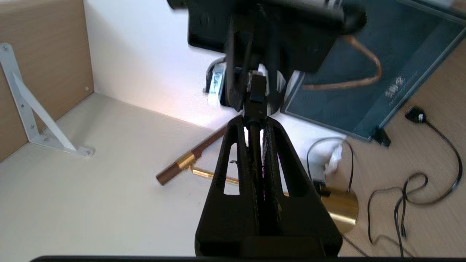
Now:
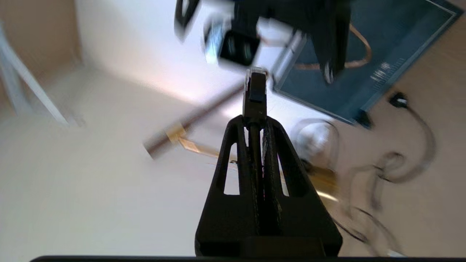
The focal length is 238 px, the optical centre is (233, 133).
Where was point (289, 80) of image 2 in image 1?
[297, 101]
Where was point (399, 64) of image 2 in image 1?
[414, 78]
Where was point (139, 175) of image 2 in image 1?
[149, 204]
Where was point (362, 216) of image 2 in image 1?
[386, 242]
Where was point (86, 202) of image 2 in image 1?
[95, 235]
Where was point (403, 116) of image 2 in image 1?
[423, 132]
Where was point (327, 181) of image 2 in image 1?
[345, 204]
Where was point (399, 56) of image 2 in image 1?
[412, 70]
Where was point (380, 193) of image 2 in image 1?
[405, 217]
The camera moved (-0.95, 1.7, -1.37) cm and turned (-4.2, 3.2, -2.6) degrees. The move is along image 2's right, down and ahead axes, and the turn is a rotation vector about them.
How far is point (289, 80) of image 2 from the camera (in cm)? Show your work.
In image 1: (297, 101)
Lens distortion: small
Corrected for the turn = (297, 101) rotated by (4.2, -3.2, 2.6) degrees = (285, 86)
Parallax in y = 86 - 80 = 6 px, too small to triangulate
Estimated depth ≈ 59.4 cm
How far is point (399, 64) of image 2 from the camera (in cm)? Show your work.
In image 1: (414, 78)
Lens distortion: small
Corrected for the turn = (414, 78) rotated by (4.2, -3.2, 2.6) degrees = (399, 70)
Parallax in y = 70 - 64 = 6 px, too small to triangulate
Estimated depth ≈ 53.5 cm
